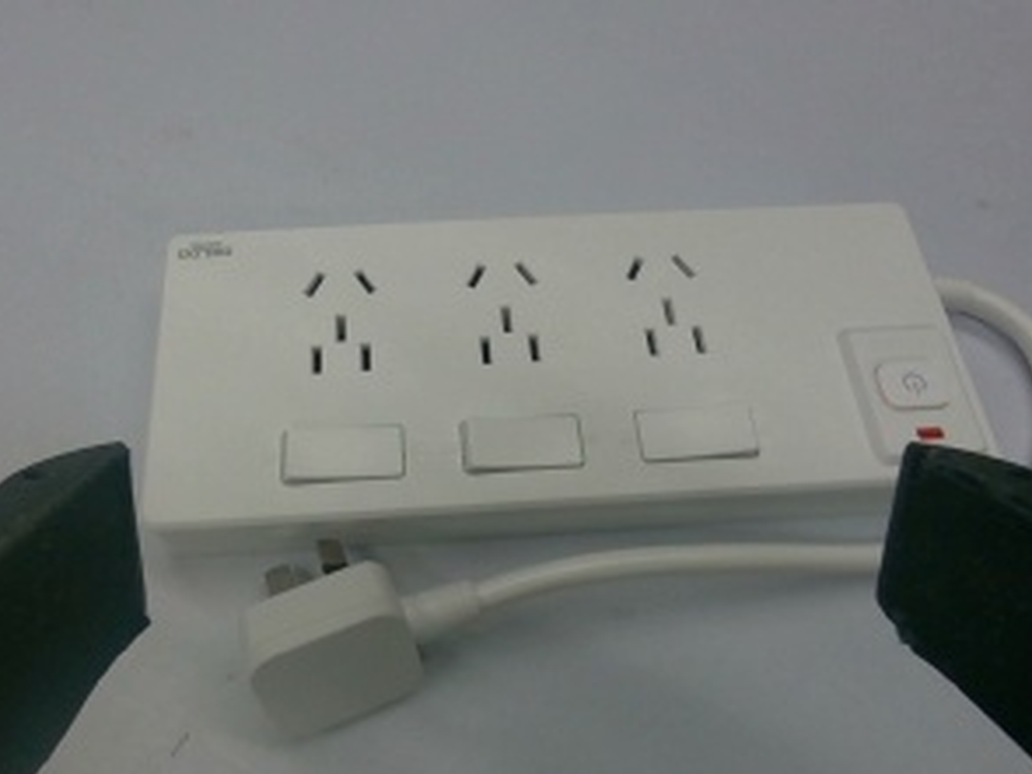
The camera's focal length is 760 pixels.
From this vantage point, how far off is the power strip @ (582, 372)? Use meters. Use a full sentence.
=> Along the camera's viewing axis, the power strip @ (582, 372) is 0.197 m out.
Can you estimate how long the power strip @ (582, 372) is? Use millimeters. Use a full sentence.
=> The estimate for the length of the power strip @ (582, 372) is 208 mm.
